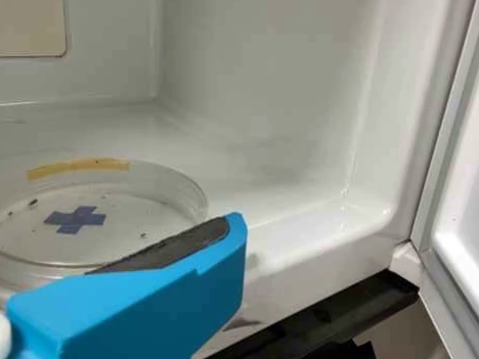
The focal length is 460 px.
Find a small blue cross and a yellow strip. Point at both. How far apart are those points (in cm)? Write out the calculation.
Small blue cross: at (72, 221), depth: about 20.5 cm
Yellow strip: at (89, 164), depth: about 23.2 cm
Offset across the image: about 2.5 cm
Depth offset = 23.2 - 20.5 = 2.7 cm
Distance = sqrt(offset across the image^2 + depth offset^2) = sqrt(2.5^2 + 2.7^2) = 3.7 cm
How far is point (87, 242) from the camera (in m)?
0.192
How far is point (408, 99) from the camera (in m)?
0.223
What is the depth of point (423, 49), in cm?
21.4
